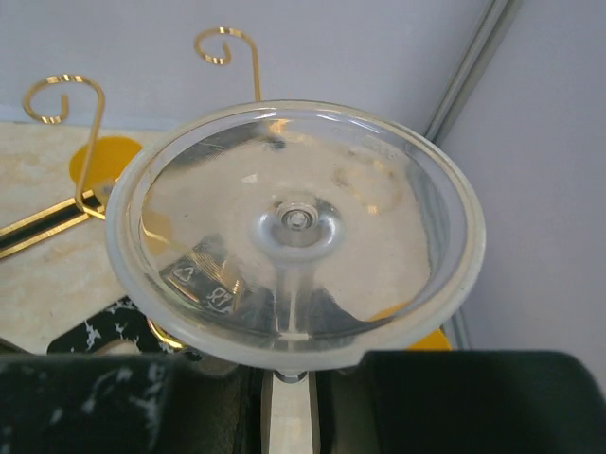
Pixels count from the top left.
Input: Work out how far the spot at pixel (193, 105) is from the camera's viewpoint. Roughly is fine.
Output: 0.65 meters
Input: Need to know how much deeper the spot at pixel (56, 245) is than the spot at pixel (599, 191). Roughly is fine.
Output: 0.18 meters
Input: Identify whichever of the spot at pixel (600, 272) and the spot at pixel (332, 66) lies farther from the camera.
Output: the spot at pixel (332, 66)
Input: The spot at pixel (332, 66) is how far from the spot at pixel (72, 149)? Roughly is fine.
Output: 0.46 meters
Input: Could you estimate how far the spot at pixel (479, 325) is from the camera? Roughly is fine.
Output: 0.53 meters
Input: Estimate depth: the spot at pixel (72, 149). Roughly is fine.
Output: 0.62 meters
